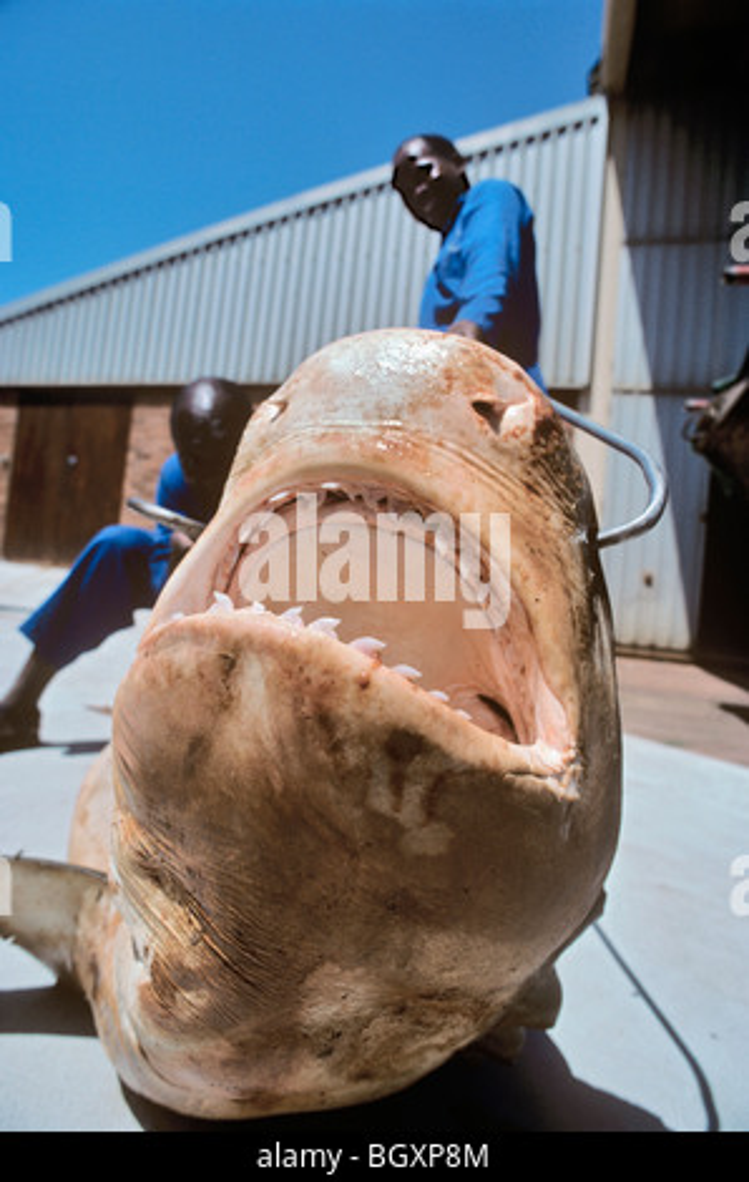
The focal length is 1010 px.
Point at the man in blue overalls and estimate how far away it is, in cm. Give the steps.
Position in the image: (473, 250)
Endpoints: (423, 137), (541, 386)
Apparent size = √((541 − 423)² + (386 − 137)²) = 276 px
Actual size ≈ 75.0 cm
Depth = focal length × actual size / apparent size = 1010 × 75.0 / 276 = 274.5 cm
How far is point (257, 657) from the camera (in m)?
1.08
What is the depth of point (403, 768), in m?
1.07
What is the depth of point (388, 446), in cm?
126.0
